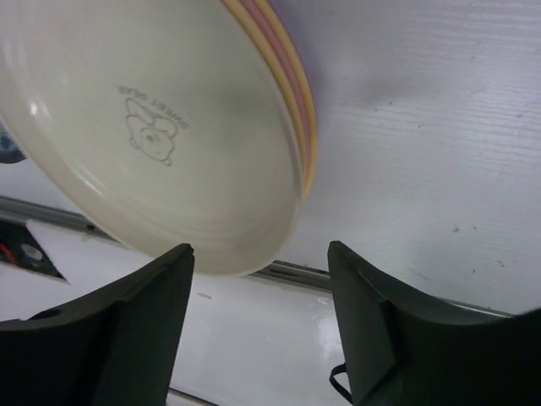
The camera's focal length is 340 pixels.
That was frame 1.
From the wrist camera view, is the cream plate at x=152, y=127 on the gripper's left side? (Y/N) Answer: Y
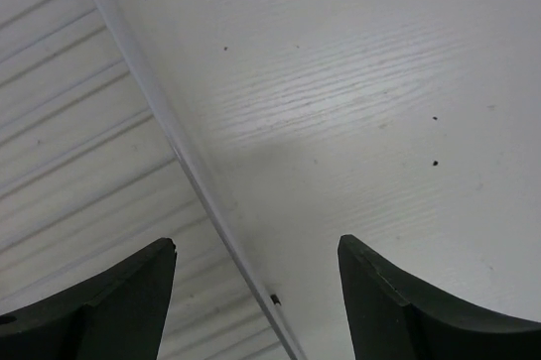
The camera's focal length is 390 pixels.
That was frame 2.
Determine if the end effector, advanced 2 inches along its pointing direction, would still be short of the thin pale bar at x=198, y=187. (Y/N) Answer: Y
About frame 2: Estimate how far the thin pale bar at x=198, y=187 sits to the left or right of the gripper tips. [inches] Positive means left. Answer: +1.6
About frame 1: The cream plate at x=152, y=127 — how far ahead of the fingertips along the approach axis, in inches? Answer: 3.1
